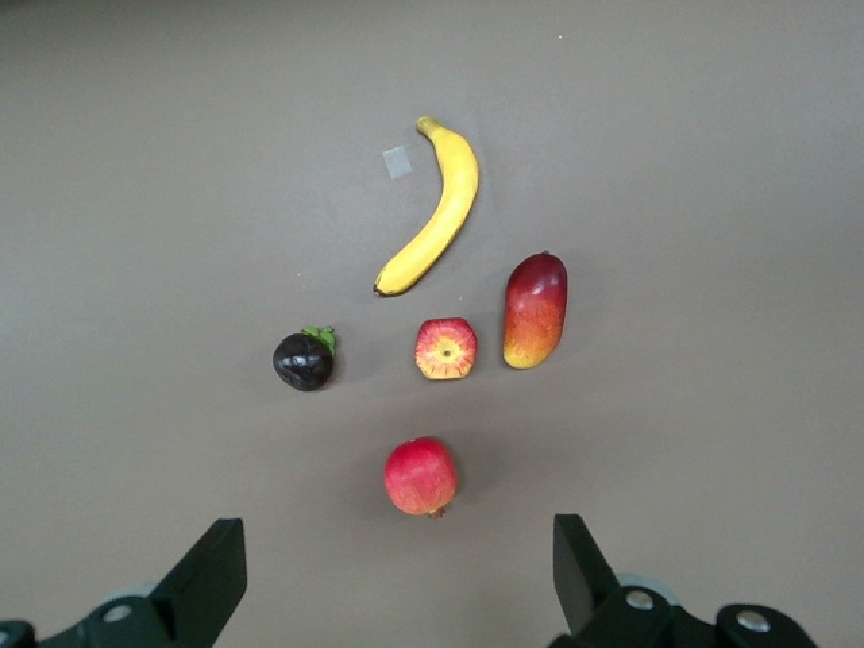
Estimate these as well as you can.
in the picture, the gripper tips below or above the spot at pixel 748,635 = above
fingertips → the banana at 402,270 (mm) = 392
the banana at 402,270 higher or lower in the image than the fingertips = higher
